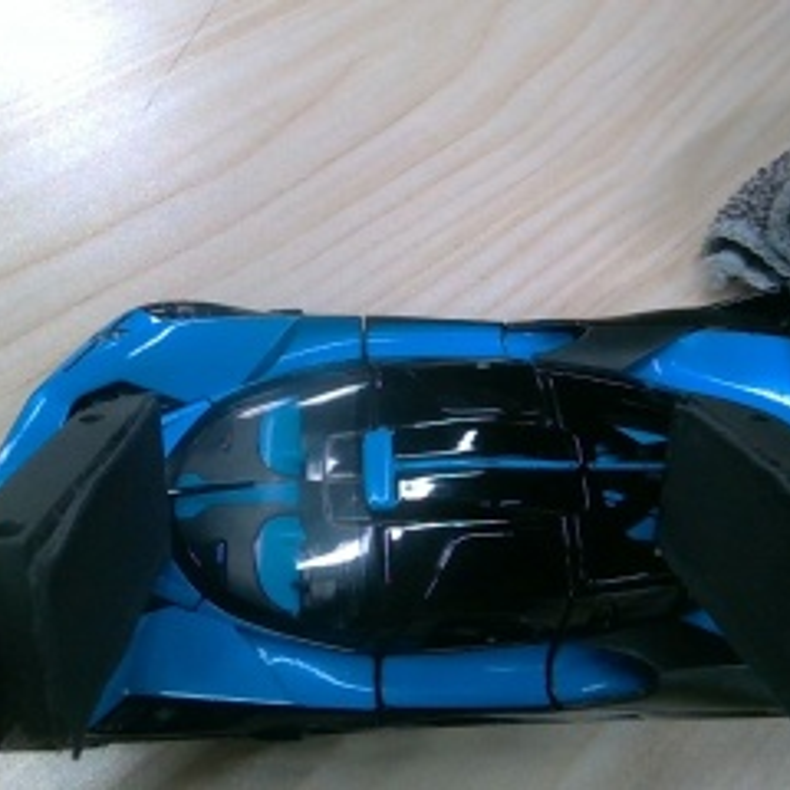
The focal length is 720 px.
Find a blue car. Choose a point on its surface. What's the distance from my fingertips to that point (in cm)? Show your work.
Where the fingertips would meet: at (407, 442), depth ≈ 11.4 cm
Blue car: at (416, 577), depth ≈ 8.5 cm
Ahead = object depth - fingertip depth = 8.5 - 11.4 = -2.9 cm
Right of the fingertips ≈ -0.1 cm
Down from the fingertips ≈ 1.4 cm
Distance = √(ahead² + right² + down²) = √((-2.9)² + (-0.1)² + 1.4²) = 3.2 cm
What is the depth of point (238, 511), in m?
0.092
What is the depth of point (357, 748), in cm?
11.5
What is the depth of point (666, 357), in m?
0.105
